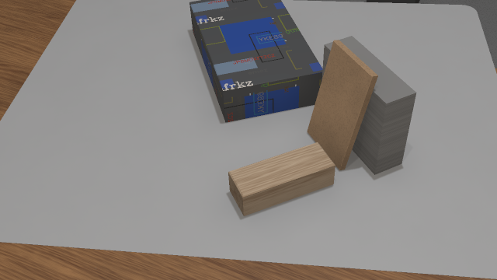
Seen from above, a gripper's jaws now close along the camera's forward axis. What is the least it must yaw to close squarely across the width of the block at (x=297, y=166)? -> 23 degrees
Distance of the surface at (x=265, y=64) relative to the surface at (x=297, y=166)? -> 139mm
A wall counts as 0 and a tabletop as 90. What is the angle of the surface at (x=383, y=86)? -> 90 degrees
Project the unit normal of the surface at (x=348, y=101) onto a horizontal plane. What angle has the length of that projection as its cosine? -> 13 degrees
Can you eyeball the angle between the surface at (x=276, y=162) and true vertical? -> 90 degrees
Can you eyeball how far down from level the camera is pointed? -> 43 degrees
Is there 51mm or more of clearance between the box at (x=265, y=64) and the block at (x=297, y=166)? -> yes
